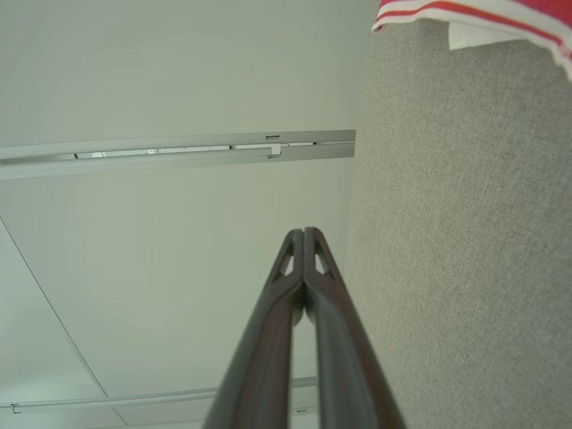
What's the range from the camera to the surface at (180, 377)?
That's 113.0 centimetres.
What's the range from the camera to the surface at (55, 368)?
That's 103.9 centimetres.
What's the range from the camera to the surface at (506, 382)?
That's 17.1 centimetres.
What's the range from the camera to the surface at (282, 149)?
That's 76.4 centimetres.
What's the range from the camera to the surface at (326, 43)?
That's 65.7 centimetres.
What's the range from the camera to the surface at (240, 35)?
That's 64.1 centimetres.
